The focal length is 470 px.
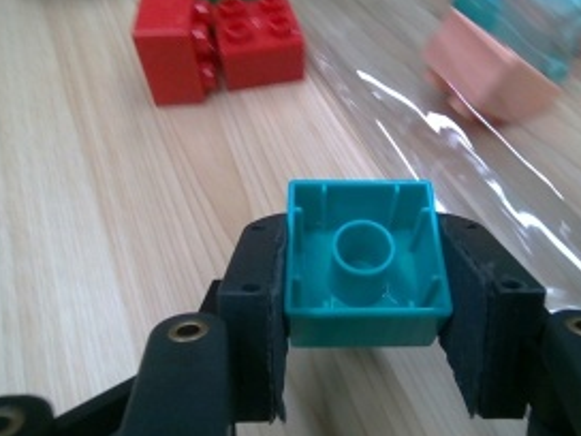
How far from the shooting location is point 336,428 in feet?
0.377

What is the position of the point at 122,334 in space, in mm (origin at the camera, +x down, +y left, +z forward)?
(32, 46, 131)

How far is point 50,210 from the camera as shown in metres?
0.156

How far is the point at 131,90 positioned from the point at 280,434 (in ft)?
0.458

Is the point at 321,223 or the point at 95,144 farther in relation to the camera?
the point at 95,144

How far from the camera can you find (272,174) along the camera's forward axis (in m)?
0.161

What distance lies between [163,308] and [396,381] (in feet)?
0.222

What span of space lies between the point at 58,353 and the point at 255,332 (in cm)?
8.4

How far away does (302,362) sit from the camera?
0.409 ft

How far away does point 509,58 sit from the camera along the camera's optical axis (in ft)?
0.454

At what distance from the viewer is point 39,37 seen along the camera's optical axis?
208 millimetres

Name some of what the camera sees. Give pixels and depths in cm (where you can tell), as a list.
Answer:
- clear bag (554, 176)
- pink brick (490, 67): 14.3 cm
- teal brick (366, 263)

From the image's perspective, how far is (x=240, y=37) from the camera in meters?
0.169

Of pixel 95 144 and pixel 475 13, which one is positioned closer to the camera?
pixel 95 144

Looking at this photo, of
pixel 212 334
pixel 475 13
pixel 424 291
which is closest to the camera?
pixel 212 334

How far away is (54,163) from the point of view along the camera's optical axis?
0.167 meters

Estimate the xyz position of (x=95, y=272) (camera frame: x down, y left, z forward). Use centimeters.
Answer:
(1.6, 5.8, 14.2)

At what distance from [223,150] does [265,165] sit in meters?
0.017
